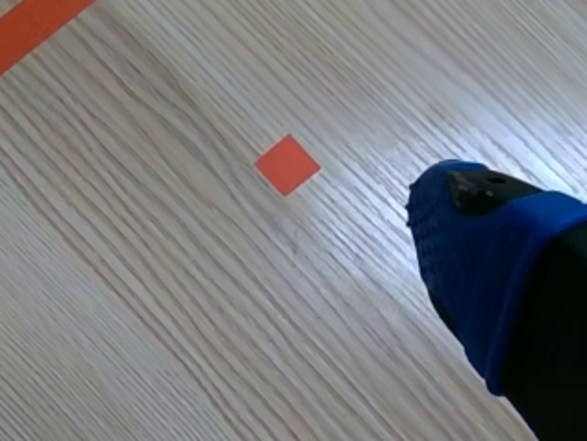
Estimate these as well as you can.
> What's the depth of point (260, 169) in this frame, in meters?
0.296 meters.
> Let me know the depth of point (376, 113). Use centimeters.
31.0 centimeters.
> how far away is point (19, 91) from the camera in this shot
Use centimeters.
28.2 centimeters.
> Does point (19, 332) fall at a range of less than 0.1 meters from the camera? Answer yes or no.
No.
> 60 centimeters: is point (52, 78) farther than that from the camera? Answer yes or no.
No.
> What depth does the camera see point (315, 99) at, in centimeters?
30.6 centimeters.
